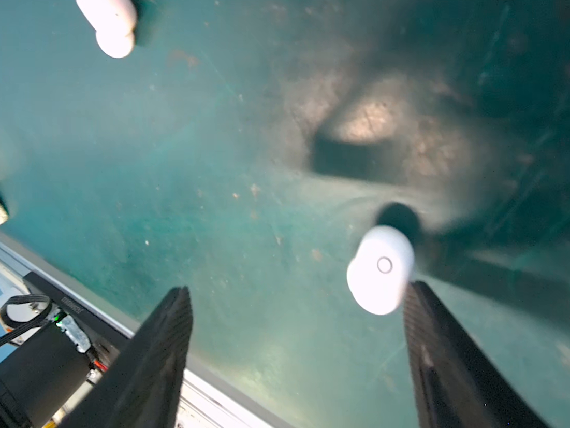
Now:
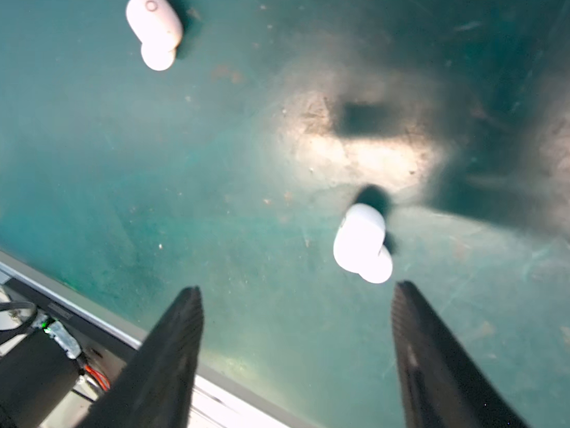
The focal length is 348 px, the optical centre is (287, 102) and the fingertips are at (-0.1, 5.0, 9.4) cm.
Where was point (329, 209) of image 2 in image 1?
[296, 203]
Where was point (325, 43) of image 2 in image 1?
[273, 16]
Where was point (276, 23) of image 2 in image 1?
out of view
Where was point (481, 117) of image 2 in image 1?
[444, 93]
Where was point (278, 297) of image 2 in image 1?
[259, 298]
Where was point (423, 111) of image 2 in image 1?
[381, 89]
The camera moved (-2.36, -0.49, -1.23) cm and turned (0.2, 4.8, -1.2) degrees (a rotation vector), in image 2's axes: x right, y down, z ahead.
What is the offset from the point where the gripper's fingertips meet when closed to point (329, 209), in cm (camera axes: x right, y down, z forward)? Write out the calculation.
Match in image 1: (296, 203)
Lens distortion: small
Corrected for the turn = (296, 203) rotated by (-0.2, -4.8, 1.2) degrees = (265, 204)
Parallax in x = 265 − 329 = -64 px
Pixels from centre = 265 − 287 = -22 px
Depth = (focal length × move right − pixels from centre × move ahead) ÷ parallax = (348 × (-2.36) − (-22) × (-1.23)) ÷ (-64) = (-821.28 − 27.06) ÷ (-64) = -848.34 ÷ (-64) = 13.3 cm
Right of the camera ≈ 1.6 cm
Down from the camera ≈ 3.8 cm
From the fingertips = (right, down, depth) − fingertips = (1.6, 3.8, 13.3) − (-0.1, 5.0, 9.4) = (1.7, -1.2, 3.9) cm
Would the fingertips close on that exact spot? no
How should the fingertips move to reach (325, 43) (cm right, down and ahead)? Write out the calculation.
Match in image 1: (273, 16)
Lens distortion: small
Corrected for the turn = (273, 16) rotated by (-0.2, -4.8, 1.2) degrees = (245, 16)
Parallax in x = 245 − 325 = -80 px
Pixels from centre = 245 − 287 = -42 px
Depth = (focal length × move right − pixels from centre × move ahead) ÷ parallax = (348 × (-2.36) − (-42) × (-1.23)) ÷ (-80) = (-821.28 − 51.66) ÷ (-80) = -872.94 ÷ (-80) = 10.9 cm
Right of the camera = (x − centre x) × depth ÷ focal length = (325 − 287) × 10.9 ÷ 348 = 1.2 cm
Down from the camera = (y − centre y) × depth ÷ focal length = (43 − 102) × 10.9 ÷ 348 = -1.8 cm
From the fingertips = (right, down, depth) − fingertips = (1.2, -1.8, 10.9) − (-0.1, 5.0, 9.4) = (1.3, -6.8, 1.5) cm
Would the fingertips close on that exact spot? no
